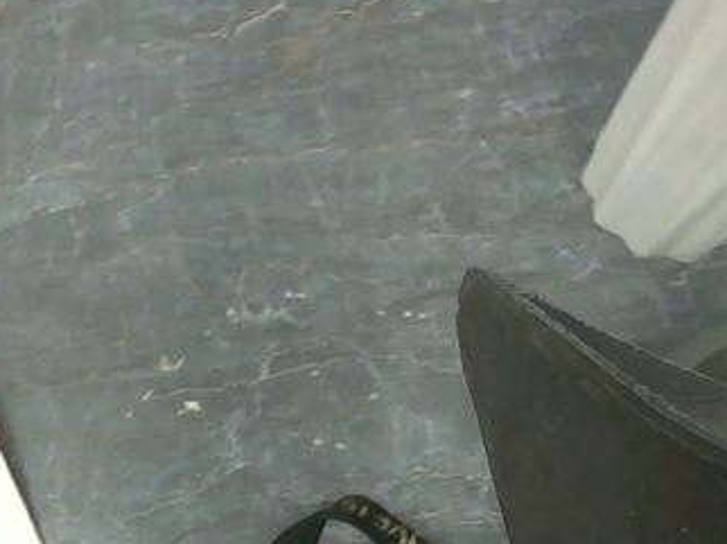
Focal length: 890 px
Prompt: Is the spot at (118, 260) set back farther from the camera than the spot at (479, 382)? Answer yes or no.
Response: Yes

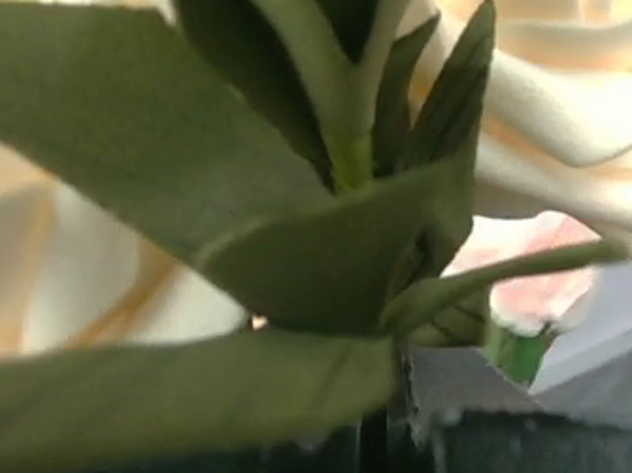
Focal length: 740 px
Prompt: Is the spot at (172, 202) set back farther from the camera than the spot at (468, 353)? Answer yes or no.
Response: No

